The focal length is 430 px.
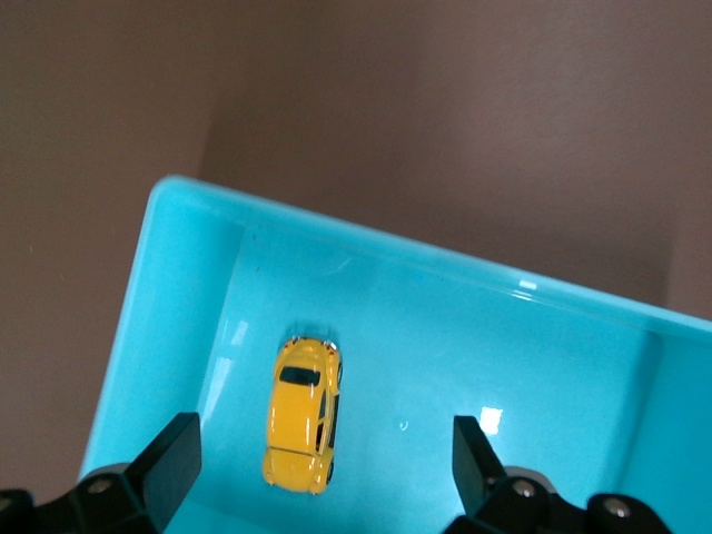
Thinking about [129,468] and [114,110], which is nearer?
[129,468]

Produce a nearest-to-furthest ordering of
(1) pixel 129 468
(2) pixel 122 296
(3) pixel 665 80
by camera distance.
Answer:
1. (1) pixel 129 468
2. (3) pixel 665 80
3. (2) pixel 122 296

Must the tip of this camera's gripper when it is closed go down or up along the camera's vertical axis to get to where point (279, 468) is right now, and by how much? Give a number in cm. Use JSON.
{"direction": "down", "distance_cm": 7.8}

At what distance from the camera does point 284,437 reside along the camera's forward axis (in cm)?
28.8

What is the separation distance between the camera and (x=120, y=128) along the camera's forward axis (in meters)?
0.341

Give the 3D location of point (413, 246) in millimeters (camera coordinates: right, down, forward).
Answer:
(28, -12, 225)

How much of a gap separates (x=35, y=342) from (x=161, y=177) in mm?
176

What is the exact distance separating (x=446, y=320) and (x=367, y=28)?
8.57 inches

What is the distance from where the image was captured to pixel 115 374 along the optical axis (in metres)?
0.222

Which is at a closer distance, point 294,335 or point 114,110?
point 294,335

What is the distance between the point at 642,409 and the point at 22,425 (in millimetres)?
473

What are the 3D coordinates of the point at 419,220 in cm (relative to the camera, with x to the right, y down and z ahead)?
(4.3, -3.4, 30.5)

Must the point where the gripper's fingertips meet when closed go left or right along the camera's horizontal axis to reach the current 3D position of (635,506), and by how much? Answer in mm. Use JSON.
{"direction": "right", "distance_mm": 72}

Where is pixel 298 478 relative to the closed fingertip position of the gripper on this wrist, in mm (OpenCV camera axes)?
(-30, 84, 130)

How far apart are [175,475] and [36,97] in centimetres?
36.9

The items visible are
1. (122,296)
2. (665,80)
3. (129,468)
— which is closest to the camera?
(129,468)

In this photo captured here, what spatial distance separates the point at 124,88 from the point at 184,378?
23.4 cm

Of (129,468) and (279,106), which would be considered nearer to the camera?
(129,468)

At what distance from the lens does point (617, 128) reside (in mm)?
285

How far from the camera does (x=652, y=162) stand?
28.2 centimetres

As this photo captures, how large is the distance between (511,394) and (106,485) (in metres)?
0.253

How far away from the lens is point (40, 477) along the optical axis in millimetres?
354

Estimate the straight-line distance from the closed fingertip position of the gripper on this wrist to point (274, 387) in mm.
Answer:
137

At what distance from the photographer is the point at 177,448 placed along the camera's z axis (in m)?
0.131

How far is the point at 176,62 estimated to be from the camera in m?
0.333

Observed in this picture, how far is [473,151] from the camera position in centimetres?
29.9

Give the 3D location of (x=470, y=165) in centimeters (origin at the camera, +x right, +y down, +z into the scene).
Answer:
(7.8, -7.2, 30.0)
